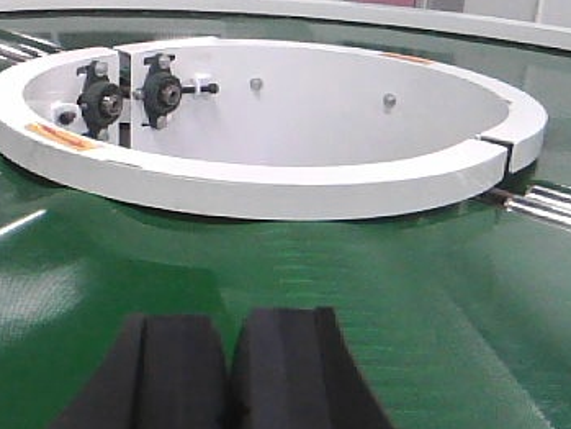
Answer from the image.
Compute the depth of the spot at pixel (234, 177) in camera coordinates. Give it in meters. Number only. 0.610
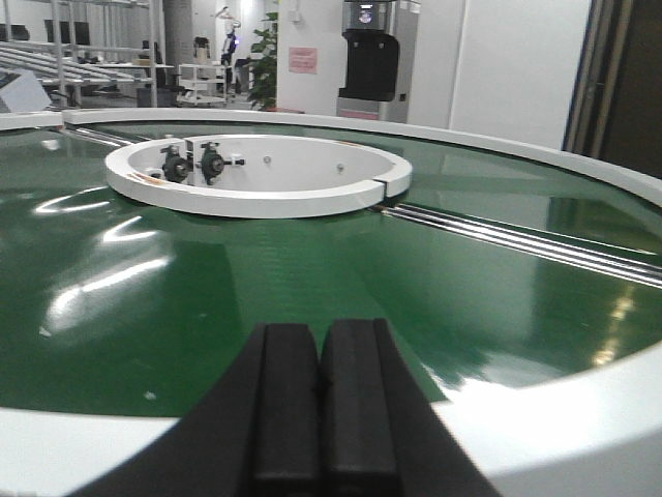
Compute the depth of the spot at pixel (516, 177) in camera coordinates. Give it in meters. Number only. 1.168
